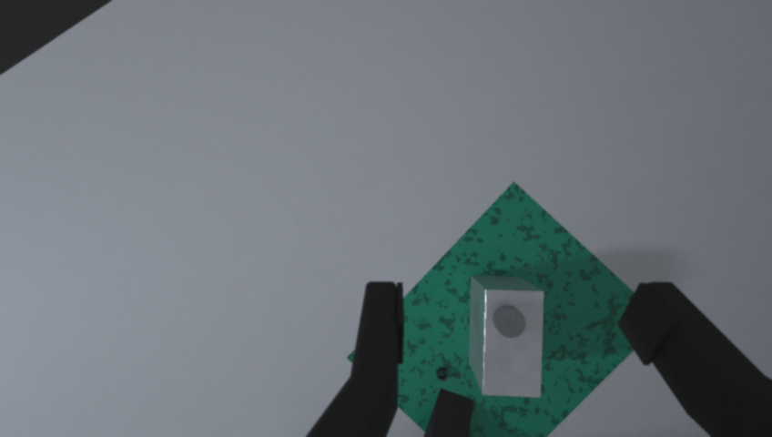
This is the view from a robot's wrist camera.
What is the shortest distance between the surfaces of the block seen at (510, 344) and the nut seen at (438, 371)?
1.1 inches.
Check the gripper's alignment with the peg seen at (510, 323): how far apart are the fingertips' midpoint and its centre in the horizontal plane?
4.1 inches.
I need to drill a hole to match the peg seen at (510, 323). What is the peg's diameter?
1.1 inches.
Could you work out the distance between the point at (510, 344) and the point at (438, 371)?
4.5 inches.
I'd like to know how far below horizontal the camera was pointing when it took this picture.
87 degrees.
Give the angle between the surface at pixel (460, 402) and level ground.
36 degrees.
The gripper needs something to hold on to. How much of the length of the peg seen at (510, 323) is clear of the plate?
0.5 inches.
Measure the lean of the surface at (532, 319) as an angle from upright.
90 degrees.
